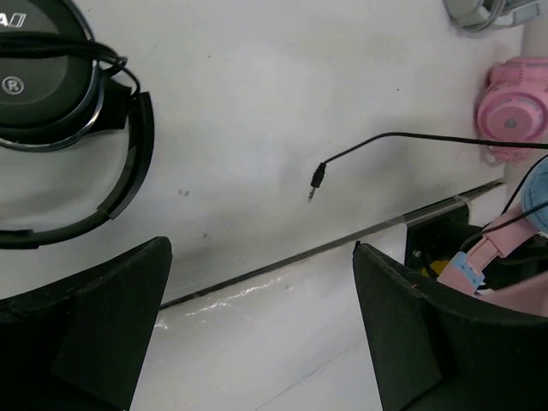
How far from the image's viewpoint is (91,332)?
8.6 cm

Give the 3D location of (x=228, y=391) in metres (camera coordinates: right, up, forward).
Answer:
(-0.043, -0.174, 0.316)

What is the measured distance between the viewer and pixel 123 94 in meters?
0.188

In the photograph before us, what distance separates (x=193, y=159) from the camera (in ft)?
0.840

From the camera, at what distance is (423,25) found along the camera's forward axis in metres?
0.417

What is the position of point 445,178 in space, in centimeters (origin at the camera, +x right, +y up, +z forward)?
(27.3, 4.8, 53.2)

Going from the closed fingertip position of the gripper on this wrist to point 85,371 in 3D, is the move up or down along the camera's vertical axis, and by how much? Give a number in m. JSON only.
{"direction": "down", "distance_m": 0.024}

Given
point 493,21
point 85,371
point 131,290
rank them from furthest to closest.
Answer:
point 493,21 → point 131,290 → point 85,371

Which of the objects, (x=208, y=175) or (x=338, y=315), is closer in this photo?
(x=208, y=175)

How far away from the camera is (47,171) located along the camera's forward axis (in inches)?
7.78

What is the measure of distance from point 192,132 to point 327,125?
0.488 ft

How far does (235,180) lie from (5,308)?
220 mm

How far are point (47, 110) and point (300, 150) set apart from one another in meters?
0.220

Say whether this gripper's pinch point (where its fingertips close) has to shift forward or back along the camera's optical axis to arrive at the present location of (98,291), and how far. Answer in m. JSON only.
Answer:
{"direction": "back", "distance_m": 0.060}

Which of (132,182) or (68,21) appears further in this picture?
(132,182)

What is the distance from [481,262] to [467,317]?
0.262 m

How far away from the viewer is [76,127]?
0.168 metres

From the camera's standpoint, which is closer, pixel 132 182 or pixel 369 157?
pixel 132 182

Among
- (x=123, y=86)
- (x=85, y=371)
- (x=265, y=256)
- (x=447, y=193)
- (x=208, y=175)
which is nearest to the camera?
(x=85, y=371)

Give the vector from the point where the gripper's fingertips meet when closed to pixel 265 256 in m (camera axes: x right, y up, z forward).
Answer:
(-0.003, -0.029, 0.170)

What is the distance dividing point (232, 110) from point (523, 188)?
0.250 metres

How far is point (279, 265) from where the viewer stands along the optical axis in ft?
1.095

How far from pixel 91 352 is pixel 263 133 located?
234mm

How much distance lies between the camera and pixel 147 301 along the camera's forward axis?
124 millimetres

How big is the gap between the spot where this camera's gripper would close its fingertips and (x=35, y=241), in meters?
0.120

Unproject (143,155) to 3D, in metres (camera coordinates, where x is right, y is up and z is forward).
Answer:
(-0.077, 0.031, 0.198)

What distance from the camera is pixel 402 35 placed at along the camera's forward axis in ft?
1.294
